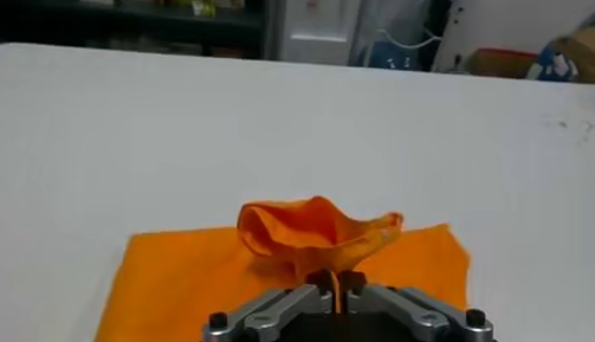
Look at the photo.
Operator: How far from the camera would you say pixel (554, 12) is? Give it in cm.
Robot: 201.9 centimeters from the camera.
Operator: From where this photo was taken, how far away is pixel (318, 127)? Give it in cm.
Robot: I'd estimate 51.9 centimeters.
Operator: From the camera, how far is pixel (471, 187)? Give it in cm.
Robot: 46.0 centimeters.
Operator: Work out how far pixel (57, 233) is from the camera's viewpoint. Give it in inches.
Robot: Depth: 13.5 inches.
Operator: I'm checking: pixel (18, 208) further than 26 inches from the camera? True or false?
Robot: False
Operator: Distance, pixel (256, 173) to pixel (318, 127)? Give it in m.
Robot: roughly 0.128 meters
